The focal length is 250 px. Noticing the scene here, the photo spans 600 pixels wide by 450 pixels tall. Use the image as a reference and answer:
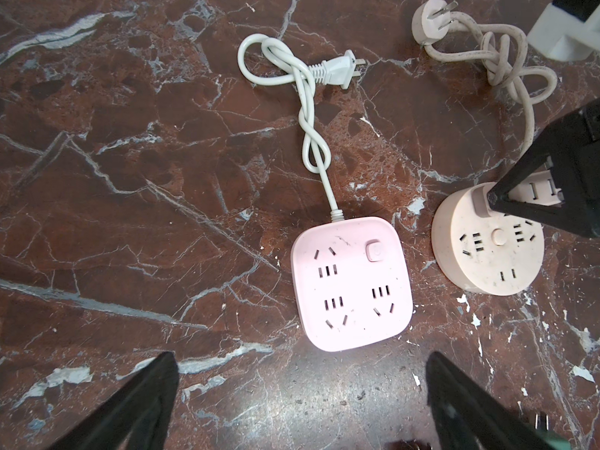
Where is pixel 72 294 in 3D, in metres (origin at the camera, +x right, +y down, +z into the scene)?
(-0.189, 0.054, 0.212)

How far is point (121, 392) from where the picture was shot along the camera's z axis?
0.242 ft

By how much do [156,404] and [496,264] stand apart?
276 mm

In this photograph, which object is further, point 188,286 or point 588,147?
point 188,286

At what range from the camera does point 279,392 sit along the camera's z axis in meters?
0.224

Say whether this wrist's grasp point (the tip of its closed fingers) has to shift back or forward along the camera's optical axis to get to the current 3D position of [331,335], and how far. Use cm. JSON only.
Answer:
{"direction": "forward", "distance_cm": 11.2}

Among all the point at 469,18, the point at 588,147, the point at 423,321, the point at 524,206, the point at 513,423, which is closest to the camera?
the point at 513,423

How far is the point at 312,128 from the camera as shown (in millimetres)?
230

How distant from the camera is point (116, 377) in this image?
21.0cm

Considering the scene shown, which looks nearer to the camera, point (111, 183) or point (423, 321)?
point (111, 183)

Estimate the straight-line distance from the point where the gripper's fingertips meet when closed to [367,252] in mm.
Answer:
138

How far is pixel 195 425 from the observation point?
0.699 feet

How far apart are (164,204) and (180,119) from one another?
0.254 ft

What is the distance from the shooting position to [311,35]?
10.56 inches

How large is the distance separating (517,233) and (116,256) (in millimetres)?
369

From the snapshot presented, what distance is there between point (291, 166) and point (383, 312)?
0.151m

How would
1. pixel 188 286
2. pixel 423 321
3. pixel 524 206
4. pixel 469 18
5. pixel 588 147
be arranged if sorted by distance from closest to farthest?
pixel 588 147 → pixel 524 206 → pixel 188 286 → pixel 423 321 → pixel 469 18

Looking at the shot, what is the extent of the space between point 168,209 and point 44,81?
6.07 inches

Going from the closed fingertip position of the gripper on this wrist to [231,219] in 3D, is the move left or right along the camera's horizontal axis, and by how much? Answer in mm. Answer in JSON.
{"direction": "left", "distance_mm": 64}

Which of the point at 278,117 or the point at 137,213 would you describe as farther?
the point at 278,117

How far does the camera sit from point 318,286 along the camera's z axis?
0.209m

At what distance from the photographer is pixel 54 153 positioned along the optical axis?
223 millimetres

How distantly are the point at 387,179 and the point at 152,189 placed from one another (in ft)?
0.742

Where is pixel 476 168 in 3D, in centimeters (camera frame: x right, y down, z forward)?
(19.5, -5.9, 27.6)

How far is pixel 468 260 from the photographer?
0.758 ft

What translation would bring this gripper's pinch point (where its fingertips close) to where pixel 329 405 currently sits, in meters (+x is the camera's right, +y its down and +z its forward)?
(0.026, 0.102, 0.134)

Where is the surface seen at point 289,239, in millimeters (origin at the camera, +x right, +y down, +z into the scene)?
(-10, 13, 241)
